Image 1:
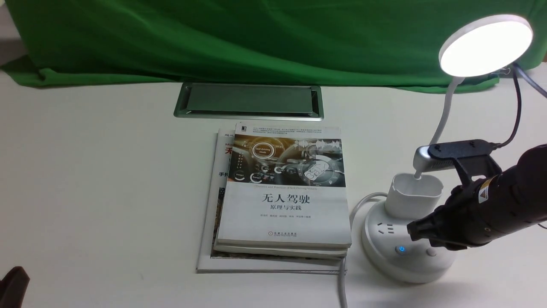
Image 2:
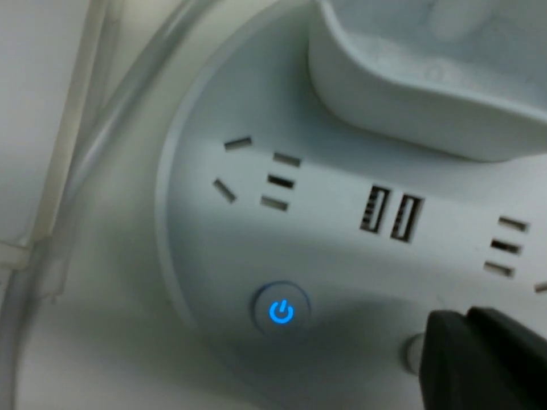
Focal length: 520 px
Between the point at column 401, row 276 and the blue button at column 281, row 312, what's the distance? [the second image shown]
It comes to 3.4 centimetres.

